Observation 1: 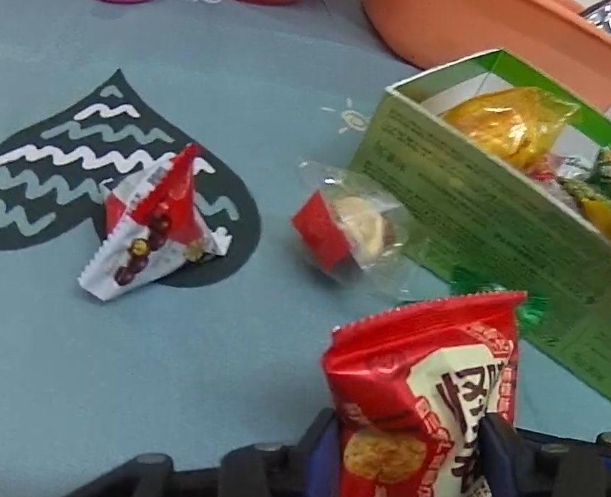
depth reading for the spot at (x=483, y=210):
22.5 centimetres
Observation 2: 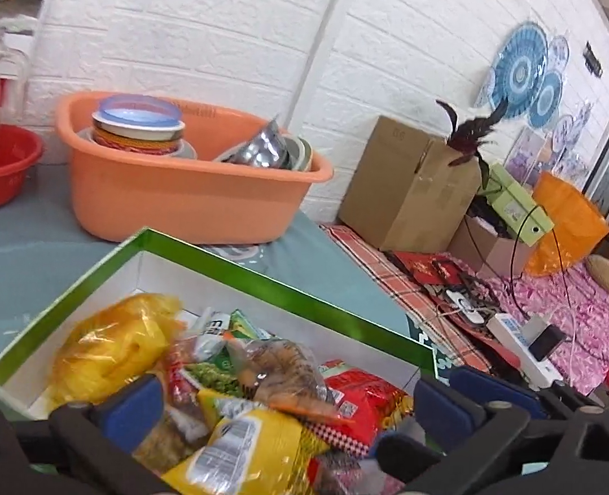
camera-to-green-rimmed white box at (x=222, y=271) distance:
35.4 centimetres
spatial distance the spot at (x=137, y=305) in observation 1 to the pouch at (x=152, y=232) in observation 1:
3.0 centimetres
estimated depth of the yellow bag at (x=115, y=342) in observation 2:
23.4 centimetres
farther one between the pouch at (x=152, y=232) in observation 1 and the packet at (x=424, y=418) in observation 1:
The pouch
